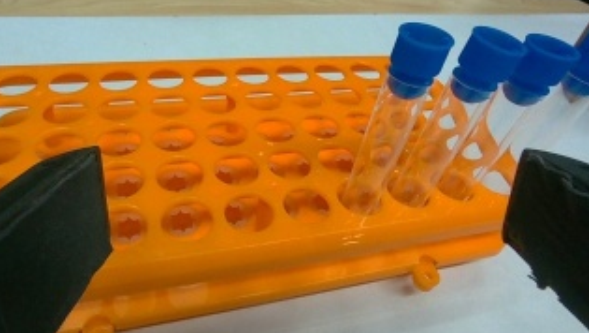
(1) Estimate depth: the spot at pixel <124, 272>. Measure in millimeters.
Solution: 127
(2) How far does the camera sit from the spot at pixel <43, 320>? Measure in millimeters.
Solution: 63
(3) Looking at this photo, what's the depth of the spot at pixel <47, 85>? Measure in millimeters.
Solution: 180
